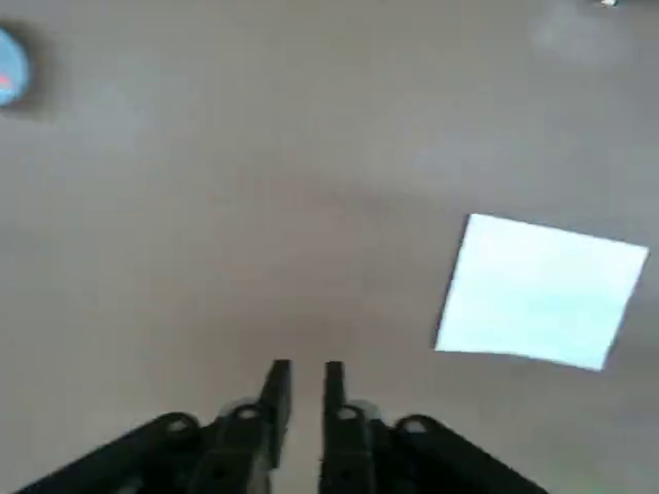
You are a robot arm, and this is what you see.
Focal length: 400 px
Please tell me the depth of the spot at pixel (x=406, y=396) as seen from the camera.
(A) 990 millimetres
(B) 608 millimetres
B
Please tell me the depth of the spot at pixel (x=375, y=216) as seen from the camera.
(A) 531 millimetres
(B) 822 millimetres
A
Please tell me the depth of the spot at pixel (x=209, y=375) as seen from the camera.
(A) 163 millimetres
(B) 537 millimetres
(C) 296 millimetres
B
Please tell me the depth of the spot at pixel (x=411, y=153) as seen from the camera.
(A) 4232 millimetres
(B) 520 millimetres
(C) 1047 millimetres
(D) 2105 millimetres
B
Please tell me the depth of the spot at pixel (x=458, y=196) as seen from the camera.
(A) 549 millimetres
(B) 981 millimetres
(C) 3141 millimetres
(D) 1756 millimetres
A
